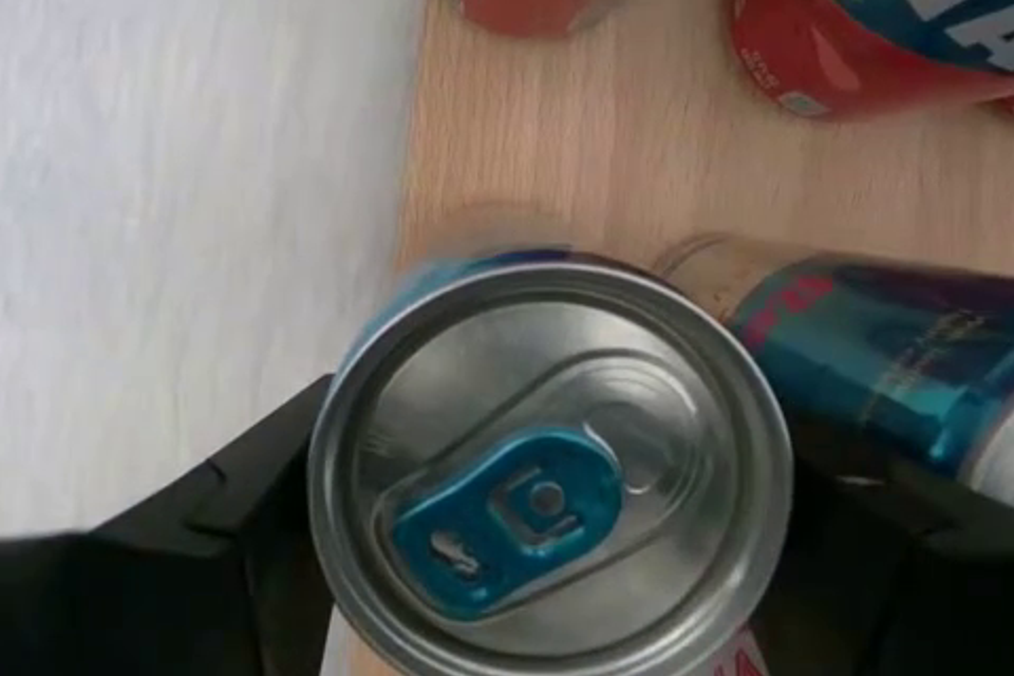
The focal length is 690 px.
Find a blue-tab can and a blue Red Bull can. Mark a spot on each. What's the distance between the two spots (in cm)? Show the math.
Blue-tab can: at (552, 461), depth ≈ 7.2 cm
Blue Red Bull can: at (970, 366), depth ≈ 8.3 cm
Offset across the image ≈ 5.4 cm
Depth offset = 8.3 − 7.2 = 1.1 cm
Total distance = √(offset across the image² + depth offset²) = √(5.4² + 1.1²) = 5.5 cm
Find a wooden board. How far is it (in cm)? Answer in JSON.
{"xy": [609, 127], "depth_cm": 19.5}
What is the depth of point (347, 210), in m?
0.242
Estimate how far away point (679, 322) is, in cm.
7.0
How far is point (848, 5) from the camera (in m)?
0.134
